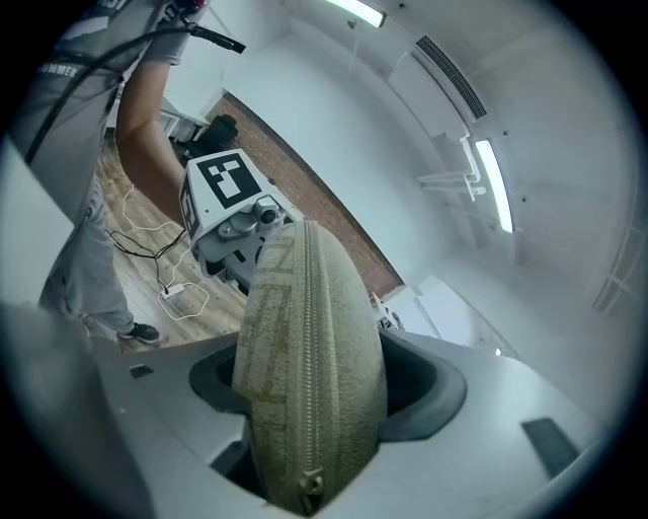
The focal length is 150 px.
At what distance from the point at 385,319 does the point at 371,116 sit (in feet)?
15.935

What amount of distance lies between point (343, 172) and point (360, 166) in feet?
1.211

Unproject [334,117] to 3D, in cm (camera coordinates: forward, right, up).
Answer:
(237.8, 26.4, 262.4)

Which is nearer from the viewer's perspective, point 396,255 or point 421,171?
point 421,171

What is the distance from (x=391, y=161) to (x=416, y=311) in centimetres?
421.6

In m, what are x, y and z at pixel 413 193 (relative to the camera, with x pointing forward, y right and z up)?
(2.885, 1.999, 1.285)

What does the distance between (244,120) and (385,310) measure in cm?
560.8

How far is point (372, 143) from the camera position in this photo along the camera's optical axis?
255.3 centimetres

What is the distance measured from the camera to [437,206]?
2946 millimetres

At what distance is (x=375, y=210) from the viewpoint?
121.47 inches

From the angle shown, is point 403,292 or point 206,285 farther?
point 403,292

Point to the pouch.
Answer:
(310, 374)

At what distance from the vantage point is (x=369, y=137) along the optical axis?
8.221 ft

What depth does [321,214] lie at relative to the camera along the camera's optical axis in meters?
3.265

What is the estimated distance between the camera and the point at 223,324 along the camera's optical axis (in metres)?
1.328

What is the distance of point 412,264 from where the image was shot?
139.67 inches

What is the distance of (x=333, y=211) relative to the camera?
10.629ft

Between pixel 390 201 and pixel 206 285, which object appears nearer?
pixel 206 285
